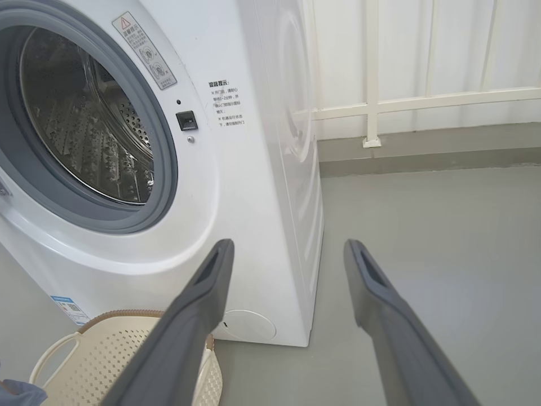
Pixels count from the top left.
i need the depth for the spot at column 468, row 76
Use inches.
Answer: 36.1 in.
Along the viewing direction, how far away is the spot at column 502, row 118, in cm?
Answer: 101.1 cm.
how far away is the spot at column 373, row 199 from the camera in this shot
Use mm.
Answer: 903 mm.
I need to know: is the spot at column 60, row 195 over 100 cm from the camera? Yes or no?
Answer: No.
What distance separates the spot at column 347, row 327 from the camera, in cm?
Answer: 55.7 cm.
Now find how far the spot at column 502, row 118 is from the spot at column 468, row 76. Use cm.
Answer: 25.3 cm.
